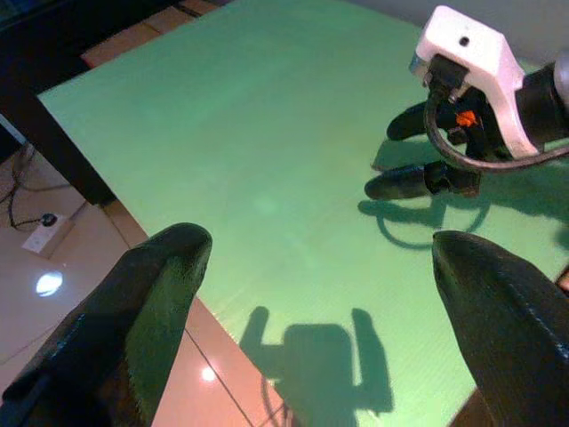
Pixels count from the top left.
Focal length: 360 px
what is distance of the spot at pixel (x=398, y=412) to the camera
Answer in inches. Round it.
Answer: 9
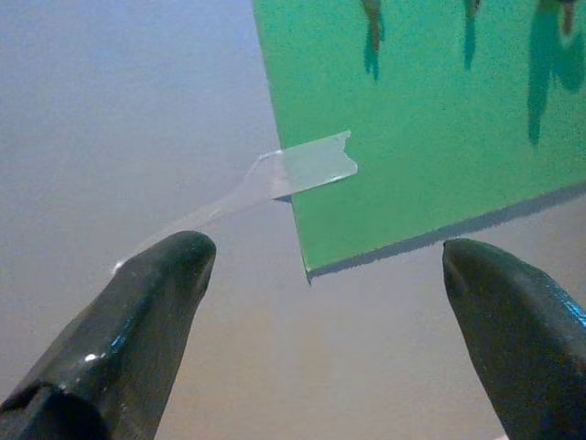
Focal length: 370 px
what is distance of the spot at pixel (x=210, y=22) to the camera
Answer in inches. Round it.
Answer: 11
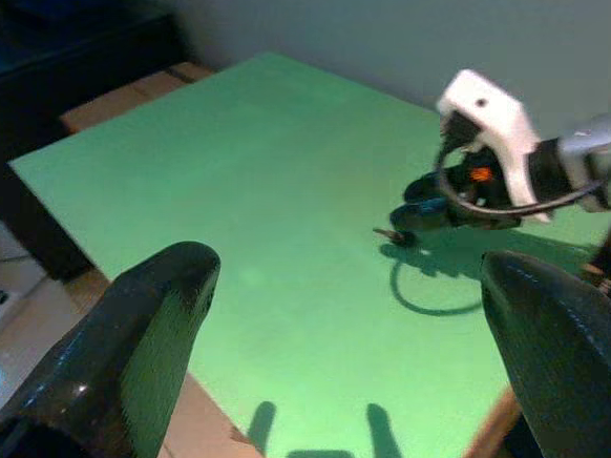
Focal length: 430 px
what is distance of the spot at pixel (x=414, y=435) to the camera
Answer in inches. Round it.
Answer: 11
